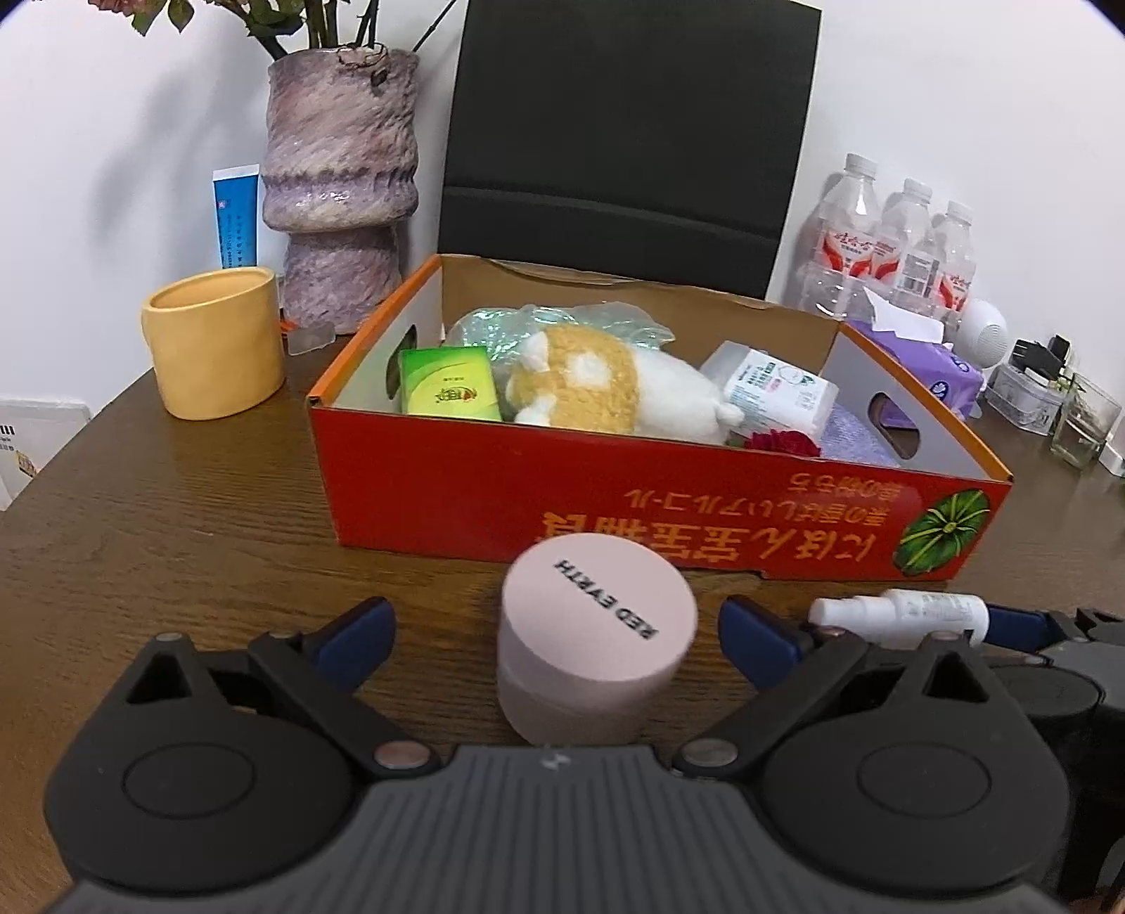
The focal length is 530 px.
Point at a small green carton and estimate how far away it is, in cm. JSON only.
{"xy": [451, 382], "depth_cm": 27.0}
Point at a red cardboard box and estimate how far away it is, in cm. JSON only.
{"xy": [412, 484], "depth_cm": 19.0}
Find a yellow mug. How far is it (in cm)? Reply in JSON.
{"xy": [212, 328], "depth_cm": 25.4}
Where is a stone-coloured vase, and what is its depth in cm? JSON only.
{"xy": [342, 153], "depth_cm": 30.7}
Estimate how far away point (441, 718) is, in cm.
15.7
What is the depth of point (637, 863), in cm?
4.1
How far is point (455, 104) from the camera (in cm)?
29.5
